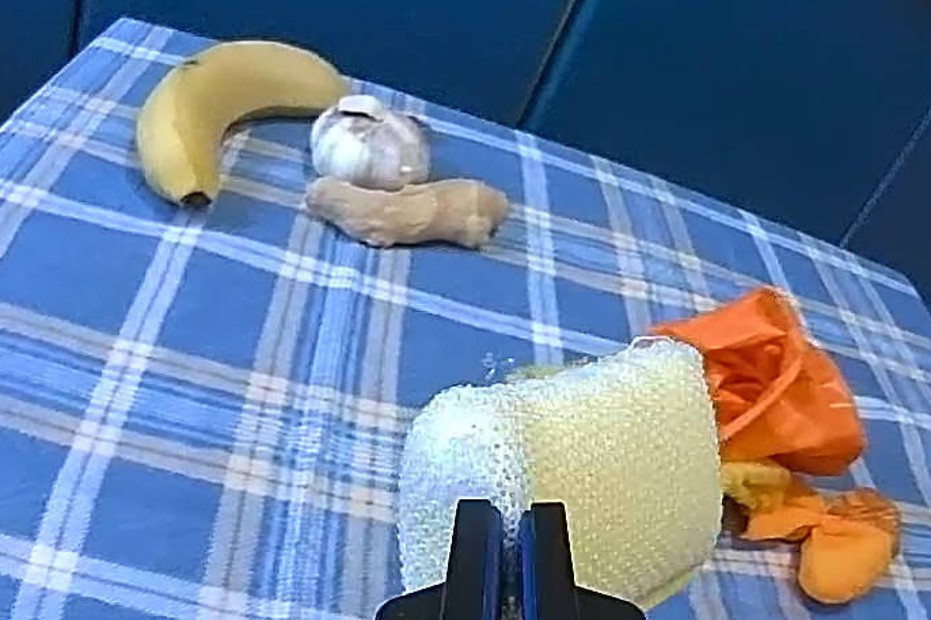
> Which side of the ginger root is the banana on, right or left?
Left
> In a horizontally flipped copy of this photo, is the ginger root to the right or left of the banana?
Left
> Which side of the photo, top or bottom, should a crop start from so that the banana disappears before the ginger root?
Top
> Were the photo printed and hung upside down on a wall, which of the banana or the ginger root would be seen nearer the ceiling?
The ginger root
